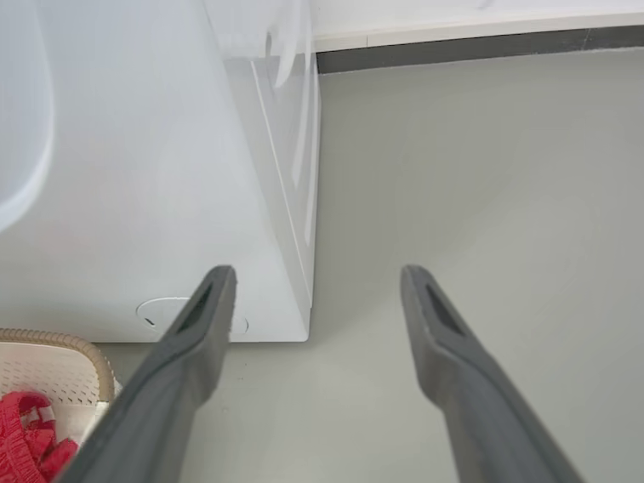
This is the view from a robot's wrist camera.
For pixel (447, 372) and pixel (259, 15), whose distance to the camera is larger?
[A] pixel (447, 372)
[B] pixel (259, 15)
-> [B] pixel (259, 15)
Hey, which is nearer the camera, pixel (479, 234) or pixel (310, 439)?
[A] pixel (310, 439)
[B] pixel (479, 234)
-> [A] pixel (310, 439)
Find the depth of pixel (219, 61).
[A] 0.368 m
[B] 0.670 m
[C] 0.202 m
-> [C] 0.202 m
How much further away from here is pixel (635, 305) than pixel (92, 182)?
[A] 0.216 m
[B] 0.127 m
-> [A] 0.216 m
What is the direct line distance between pixel (447, 372) and pixel (92, 182)?
[A] 0.260 m
[B] 0.484 m
[C] 0.901 m
[D] 0.140 m
-> [A] 0.260 m
